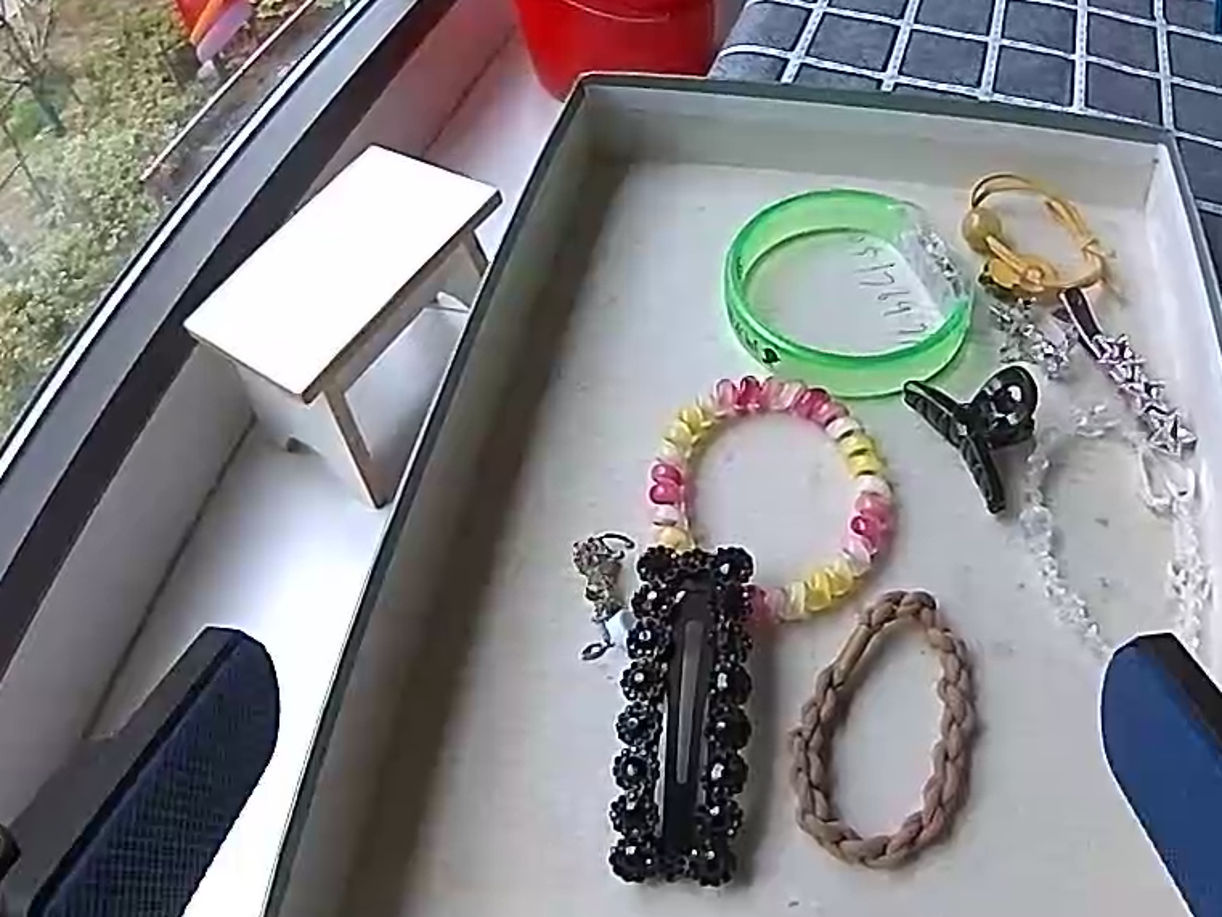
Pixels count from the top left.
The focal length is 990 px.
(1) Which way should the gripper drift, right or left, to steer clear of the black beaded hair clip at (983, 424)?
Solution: left
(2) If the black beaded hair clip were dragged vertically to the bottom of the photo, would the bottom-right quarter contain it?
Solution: yes
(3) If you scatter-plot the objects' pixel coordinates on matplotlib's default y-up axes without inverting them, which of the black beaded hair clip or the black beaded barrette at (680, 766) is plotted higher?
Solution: the black beaded barrette
